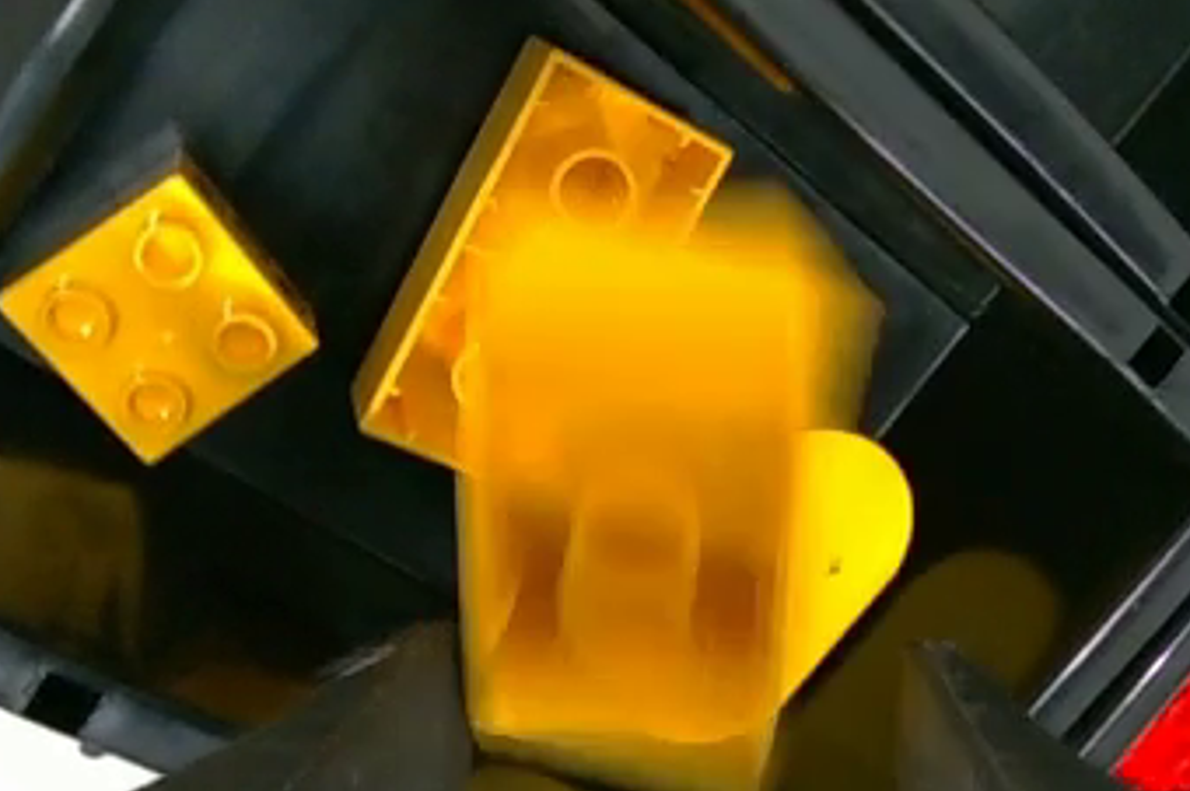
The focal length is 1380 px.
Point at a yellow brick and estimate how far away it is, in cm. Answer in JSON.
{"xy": [159, 313], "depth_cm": 19.7}
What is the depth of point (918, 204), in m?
0.17
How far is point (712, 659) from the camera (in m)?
0.15
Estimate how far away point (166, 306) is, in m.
0.20
